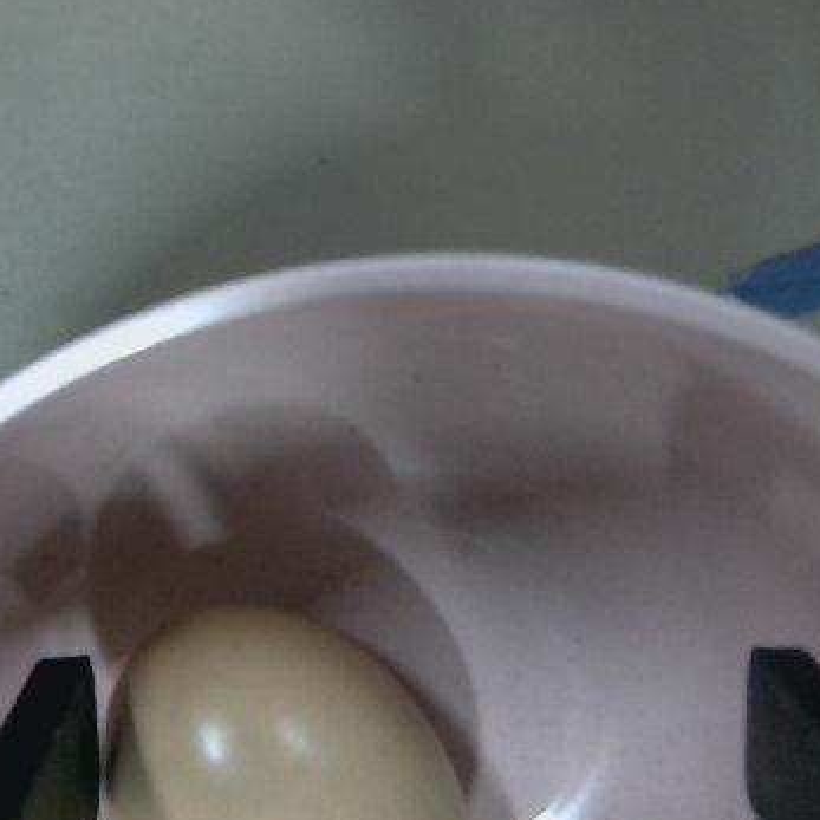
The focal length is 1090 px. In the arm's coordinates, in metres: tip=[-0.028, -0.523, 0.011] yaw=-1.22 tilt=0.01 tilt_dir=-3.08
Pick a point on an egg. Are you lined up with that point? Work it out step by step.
Egg: pixel (289, 736)
Where the gripper would land: (412, 684)
Gap right in the image ≈ -0.018 m
Gap up in the image ≈ 0.003 m
Image right, in the arm's axes = (cos(yaw), sin(yaw)) = (cos(-1.22), sin(-1.22)) = (0.344, -0.939)
Image up, in the arm's axes = (-sin(yaw), cos(yaw)) = (0.939, 0.344)
Move = gap right × image right + gap up × image up = -0.018 × (0.344, -0.939) + 0.003 × (0.939, 0.344) = (-0.003, 0.018) m
Target = tip + move = (-0.028, -0.523) + (-0.003, 0.018) = (-0.031, -0.505) m
Distance to move = √((-0.003)² + 0.018²) = 0.018 m
Lined up (within 0.02 m)? 0.018 < 0.02, so yes
